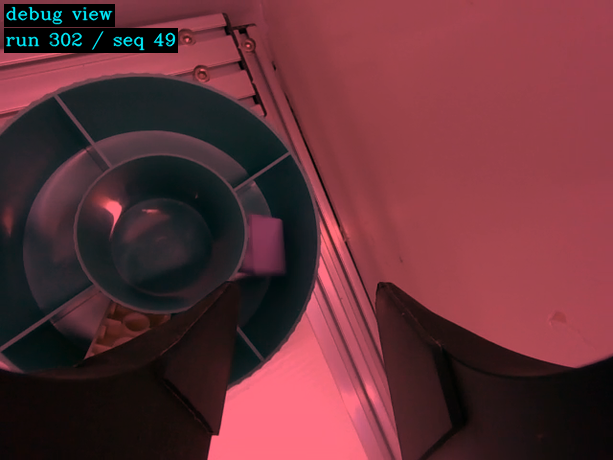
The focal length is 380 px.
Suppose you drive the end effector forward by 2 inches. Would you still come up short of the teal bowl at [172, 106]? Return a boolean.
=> True
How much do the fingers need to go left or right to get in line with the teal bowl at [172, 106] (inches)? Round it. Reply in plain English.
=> In the left-right direction, the teal bowl at [172, 106] is displaced from the claw by 3 inches left.
